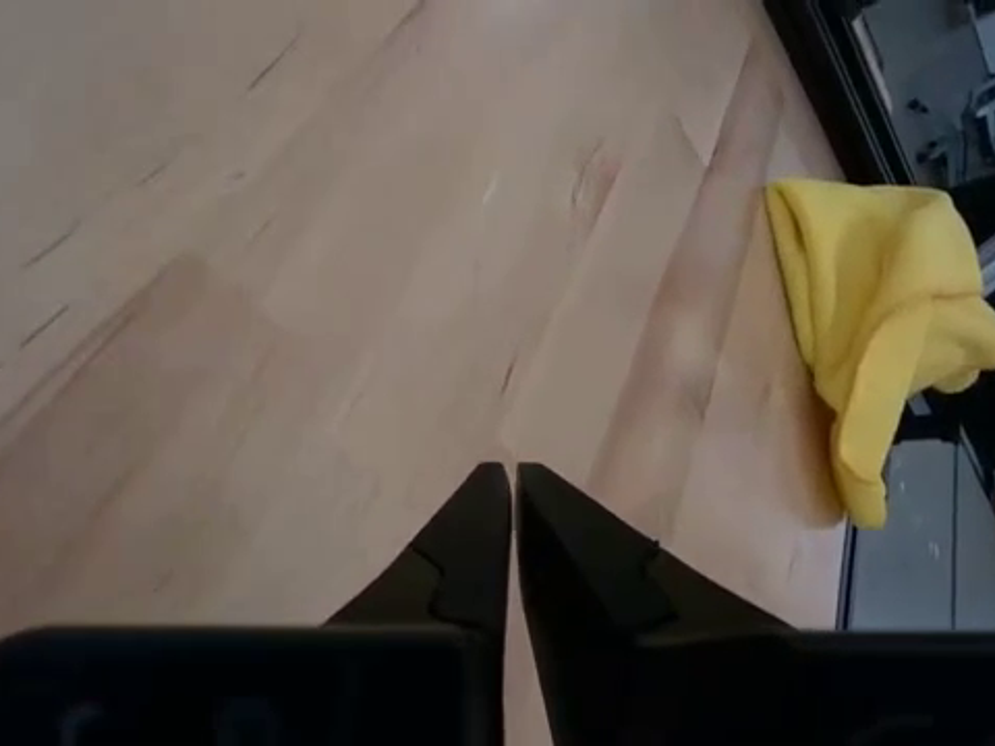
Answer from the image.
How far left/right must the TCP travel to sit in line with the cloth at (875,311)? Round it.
Right 0.20 m.
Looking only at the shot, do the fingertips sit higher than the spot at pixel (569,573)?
Yes.
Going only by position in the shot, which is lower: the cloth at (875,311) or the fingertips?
The fingertips.
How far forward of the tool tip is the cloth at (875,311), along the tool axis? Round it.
0.22 m.
